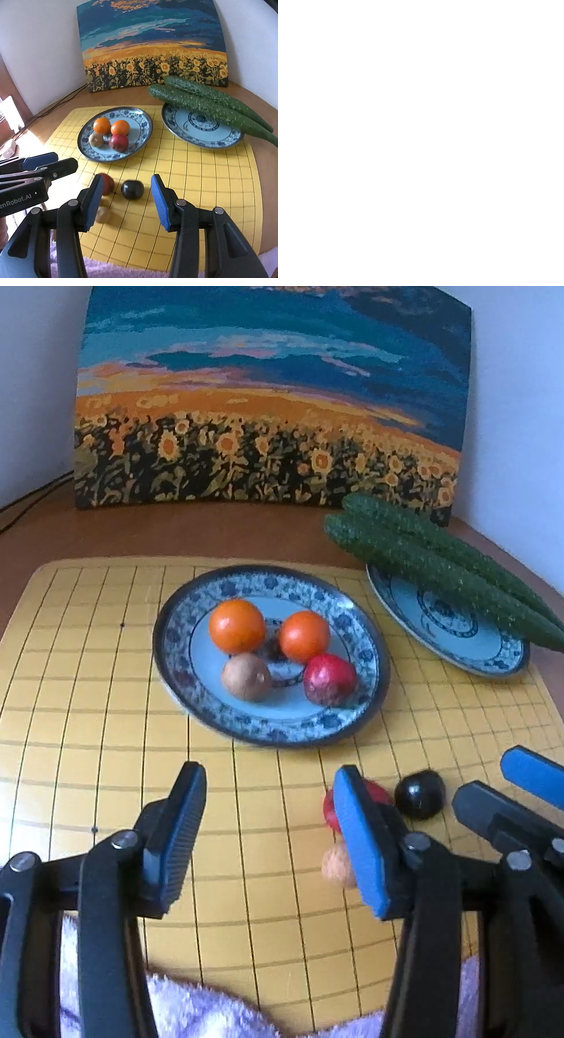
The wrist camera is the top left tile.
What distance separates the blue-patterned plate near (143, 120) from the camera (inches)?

10in

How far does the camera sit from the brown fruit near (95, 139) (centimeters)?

22cm

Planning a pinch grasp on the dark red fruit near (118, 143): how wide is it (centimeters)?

3cm

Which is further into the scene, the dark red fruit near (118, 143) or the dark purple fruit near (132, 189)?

The dark red fruit

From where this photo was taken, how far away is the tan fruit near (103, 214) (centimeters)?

14cm

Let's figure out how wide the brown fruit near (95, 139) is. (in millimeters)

29mm

